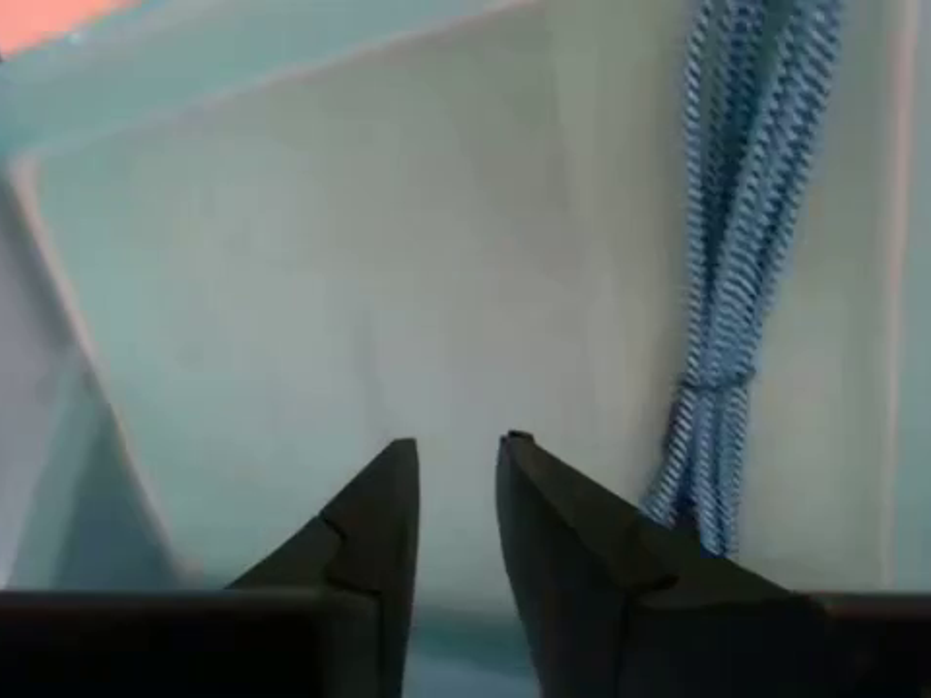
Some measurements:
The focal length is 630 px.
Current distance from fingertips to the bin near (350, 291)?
~8.5 centimetres
